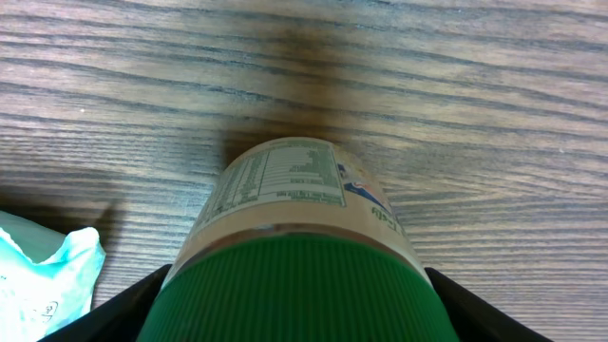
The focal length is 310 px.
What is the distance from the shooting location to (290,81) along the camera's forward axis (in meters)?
0.105

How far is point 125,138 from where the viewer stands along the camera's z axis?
113 millimetres

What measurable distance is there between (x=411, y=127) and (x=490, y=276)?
0.086 metres

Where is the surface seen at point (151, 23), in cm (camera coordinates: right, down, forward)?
(-4.8, -4.7, 9.7)

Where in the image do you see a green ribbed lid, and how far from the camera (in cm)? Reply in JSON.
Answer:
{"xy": [294, 286], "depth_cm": 5.4}

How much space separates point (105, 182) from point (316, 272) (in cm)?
10.2

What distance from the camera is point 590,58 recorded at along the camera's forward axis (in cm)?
10.3

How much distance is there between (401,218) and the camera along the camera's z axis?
0.420 ft

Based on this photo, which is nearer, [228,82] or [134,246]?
[228,82]

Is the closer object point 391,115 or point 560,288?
point 391,115

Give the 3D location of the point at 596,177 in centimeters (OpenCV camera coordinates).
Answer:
(11.7, 0.3, 12.1)

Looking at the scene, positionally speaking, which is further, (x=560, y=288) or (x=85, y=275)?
(x=560, y=288)

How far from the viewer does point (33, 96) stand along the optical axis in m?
0.106

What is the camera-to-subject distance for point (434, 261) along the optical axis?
0.451ft

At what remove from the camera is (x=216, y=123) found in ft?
0.363

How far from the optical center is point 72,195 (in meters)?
0.122

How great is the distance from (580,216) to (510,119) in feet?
0.194

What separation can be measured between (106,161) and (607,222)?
206 mm

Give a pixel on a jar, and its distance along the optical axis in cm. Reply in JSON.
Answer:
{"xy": [286, 185], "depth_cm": 8.0}
